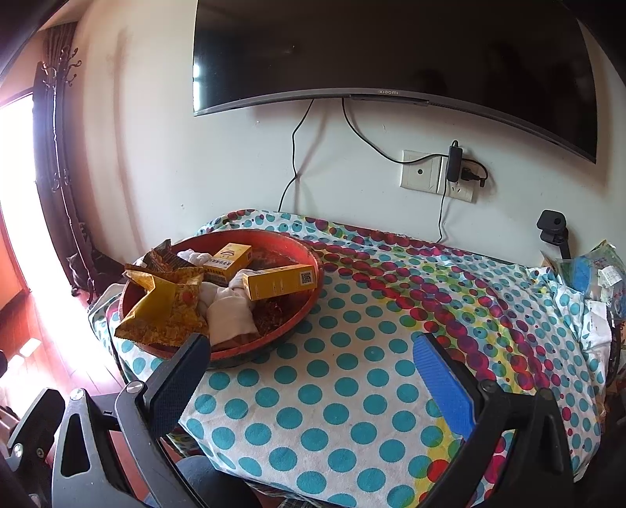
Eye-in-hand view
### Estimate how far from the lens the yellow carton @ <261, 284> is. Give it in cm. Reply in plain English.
Seen from the camera, the yellow carton @ <261, 284> lies at a depth of 29.0cm.

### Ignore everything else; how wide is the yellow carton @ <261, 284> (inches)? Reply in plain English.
Width-wise, the yellow carton @ <261, 284> comes in at 1.4in.

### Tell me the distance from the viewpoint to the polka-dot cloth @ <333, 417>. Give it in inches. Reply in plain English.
From where the picture was taken, the polka-dot cloth @ <333, 417> is about 7.9in away.

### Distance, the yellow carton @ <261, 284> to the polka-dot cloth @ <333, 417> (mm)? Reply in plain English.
A string stretched from the yellow carton @ <261, 284> to the polka-dot cloth @ <333, 417> would measure 173mm.

